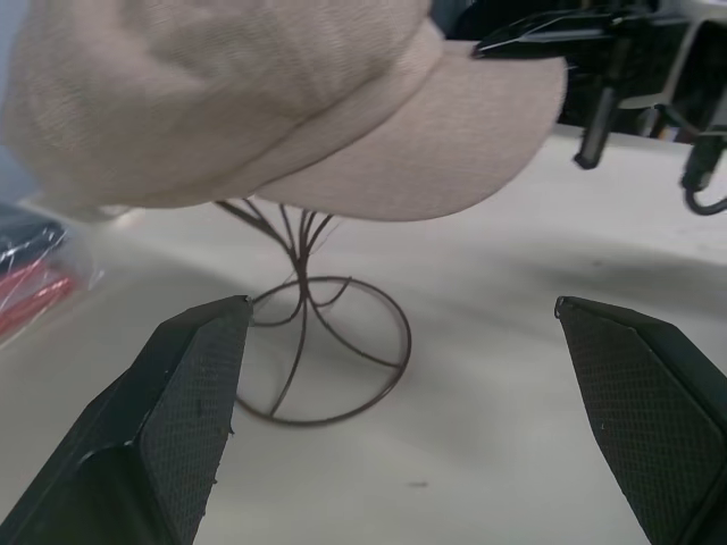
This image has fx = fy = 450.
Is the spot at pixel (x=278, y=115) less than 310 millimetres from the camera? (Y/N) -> Y
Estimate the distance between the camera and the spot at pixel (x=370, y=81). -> It's about 169 millimetres away.
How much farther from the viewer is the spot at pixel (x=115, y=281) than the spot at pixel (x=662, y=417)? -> Depth difference is 369 millimetres.
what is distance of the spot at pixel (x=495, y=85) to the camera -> Its depth is about 199 millimetres.
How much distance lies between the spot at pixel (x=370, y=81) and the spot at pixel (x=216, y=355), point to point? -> It's about 129 millimetres.
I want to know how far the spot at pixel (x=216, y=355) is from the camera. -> It's 80 millimetres away.
